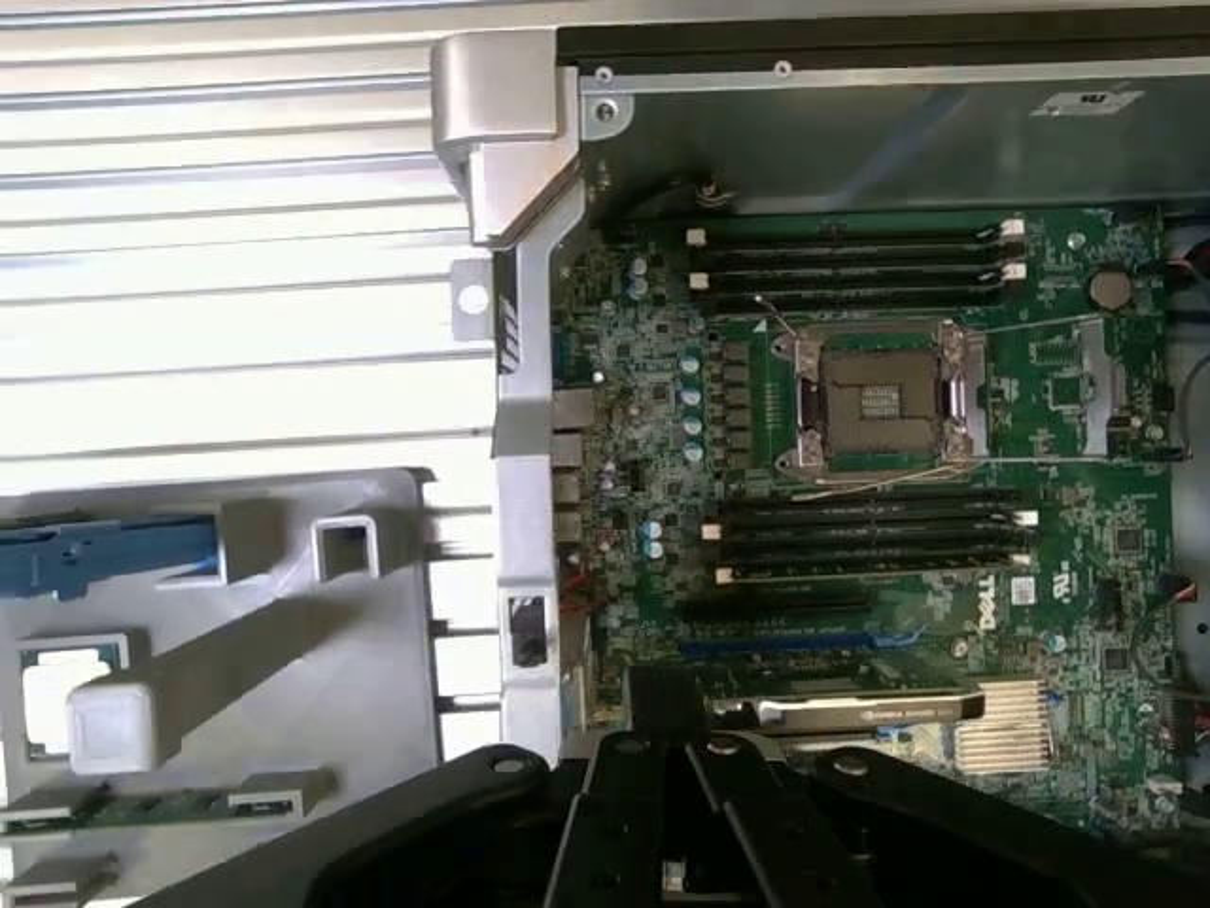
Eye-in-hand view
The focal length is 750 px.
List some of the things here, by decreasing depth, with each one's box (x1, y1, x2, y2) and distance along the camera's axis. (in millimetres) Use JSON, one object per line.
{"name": "CPU socket", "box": [771, 320, 987, 482], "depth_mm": 358}
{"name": "green motherboard", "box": [554, 210, 1180, 834], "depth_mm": 357}
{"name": "black RAM slot", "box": [692, 284, 1006, 316], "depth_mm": 357}
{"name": "black RAM slot", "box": [694, 269, 1004, 299], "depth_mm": 356}
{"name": "black RAM slot", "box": [690, 244, 1027, 272], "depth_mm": 356}
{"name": "black RAM slot", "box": [720, 484, 1025, 515], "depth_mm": 354}
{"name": "black RAM slot", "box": [718, 503, 1013, 539], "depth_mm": 351}
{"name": "black RAM slot", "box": [720, 520, 1023, 558], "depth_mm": 351}
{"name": "black RAM slot", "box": [700, 223, 1002, 252], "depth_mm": 350}
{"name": "black RAM slot", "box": [717, 533, 1034, 568], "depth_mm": 350}
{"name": "black RAM slot", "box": [717, 549, 1015, 586], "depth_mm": 348}
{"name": "white plastic block", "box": [68, 681, 180, 776], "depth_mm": 233}

